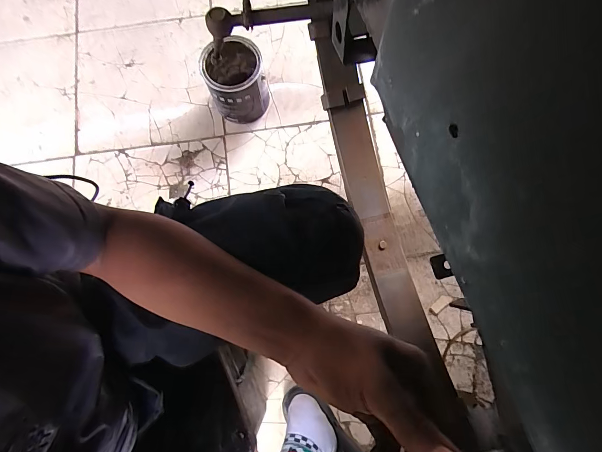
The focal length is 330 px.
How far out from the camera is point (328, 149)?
89.5 cm

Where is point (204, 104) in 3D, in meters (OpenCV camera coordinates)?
(-0.260, -0.328, 0.899)

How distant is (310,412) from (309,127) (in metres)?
0.69

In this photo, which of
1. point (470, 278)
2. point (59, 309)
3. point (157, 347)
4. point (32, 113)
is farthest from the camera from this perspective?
point (32, 113)

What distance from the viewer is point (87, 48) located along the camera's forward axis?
91.8 centimetres

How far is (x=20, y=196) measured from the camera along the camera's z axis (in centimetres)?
25.7

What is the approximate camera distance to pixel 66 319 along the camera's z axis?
31.9cm

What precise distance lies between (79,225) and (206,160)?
2.011 ft

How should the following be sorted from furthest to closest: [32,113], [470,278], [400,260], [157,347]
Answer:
[32,113] > [400,260] > [157,347] > [470,278]

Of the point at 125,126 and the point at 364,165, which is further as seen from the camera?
the point at 125,126

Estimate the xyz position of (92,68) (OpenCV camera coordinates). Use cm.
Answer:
(-56.6, -42.8, 90.7)

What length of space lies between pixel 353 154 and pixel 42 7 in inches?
39.46

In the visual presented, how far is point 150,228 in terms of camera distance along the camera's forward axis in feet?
1.07

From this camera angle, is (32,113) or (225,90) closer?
(225,90)

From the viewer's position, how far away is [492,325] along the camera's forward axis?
0.491 ft

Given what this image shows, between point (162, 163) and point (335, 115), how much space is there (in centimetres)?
51.4

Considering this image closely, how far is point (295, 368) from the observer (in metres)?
0.26

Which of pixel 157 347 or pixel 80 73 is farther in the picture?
pixel 80 73

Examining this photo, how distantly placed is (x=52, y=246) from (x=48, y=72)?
0.89 metres

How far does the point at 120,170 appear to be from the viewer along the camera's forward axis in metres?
0.86

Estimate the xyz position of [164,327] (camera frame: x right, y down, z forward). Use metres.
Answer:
(-0.149, 0.111, 0.365)

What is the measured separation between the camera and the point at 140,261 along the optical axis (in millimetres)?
326

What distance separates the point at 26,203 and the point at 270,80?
794 mm
